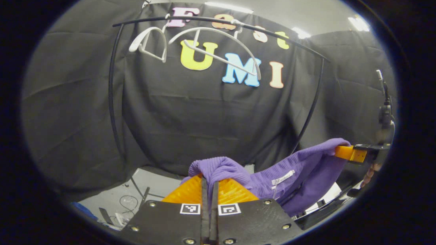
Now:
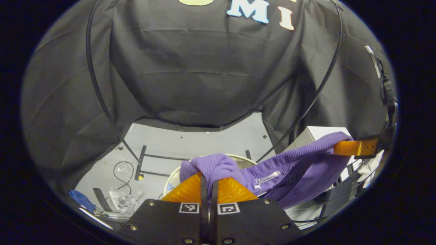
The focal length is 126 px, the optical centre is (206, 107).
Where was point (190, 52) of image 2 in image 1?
[190, 119]
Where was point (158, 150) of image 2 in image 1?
[160, 192]
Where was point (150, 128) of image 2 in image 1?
[153, 174]
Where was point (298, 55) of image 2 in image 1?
[286, 113]
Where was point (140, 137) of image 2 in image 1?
[144, 180]
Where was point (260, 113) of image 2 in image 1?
[252, 165]
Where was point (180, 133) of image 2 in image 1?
[179, 182]
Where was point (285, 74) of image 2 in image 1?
[274, 131]
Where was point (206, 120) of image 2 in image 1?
hidden
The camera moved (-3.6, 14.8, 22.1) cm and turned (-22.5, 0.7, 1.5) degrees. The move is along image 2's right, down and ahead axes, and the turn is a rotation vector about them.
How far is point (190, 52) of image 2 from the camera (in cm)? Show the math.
Match in image 1: (190, 119)
Lens distortion: too large to triangulate
Estimated depth ~ 82.2 cm
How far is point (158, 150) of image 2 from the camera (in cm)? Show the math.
Match in image 1: (160, 192)
Lens distortion: too large to triangulate
Estimated depth ~ 104.9 cm
